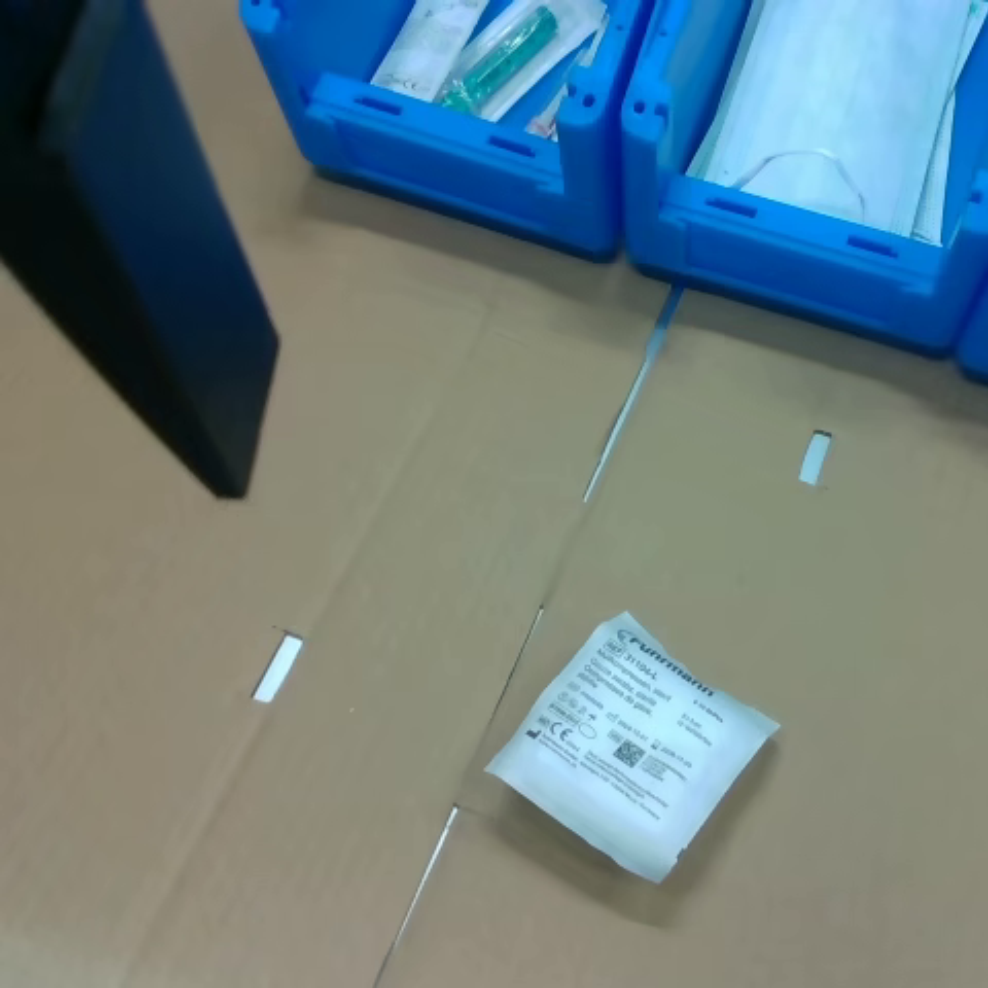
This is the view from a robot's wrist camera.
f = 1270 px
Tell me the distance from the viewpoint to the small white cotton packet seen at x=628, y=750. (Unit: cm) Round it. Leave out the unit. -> 42
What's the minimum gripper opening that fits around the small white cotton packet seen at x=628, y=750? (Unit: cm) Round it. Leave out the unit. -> 7
